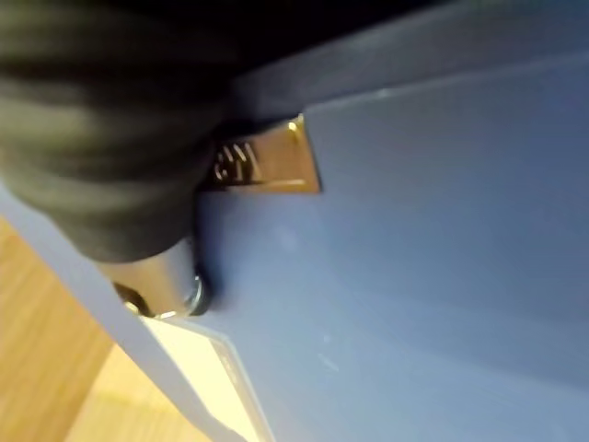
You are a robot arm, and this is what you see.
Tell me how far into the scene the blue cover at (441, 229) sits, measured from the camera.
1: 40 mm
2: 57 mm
2
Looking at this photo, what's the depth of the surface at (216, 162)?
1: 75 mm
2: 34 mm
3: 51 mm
1
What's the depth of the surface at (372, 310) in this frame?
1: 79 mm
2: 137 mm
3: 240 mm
1
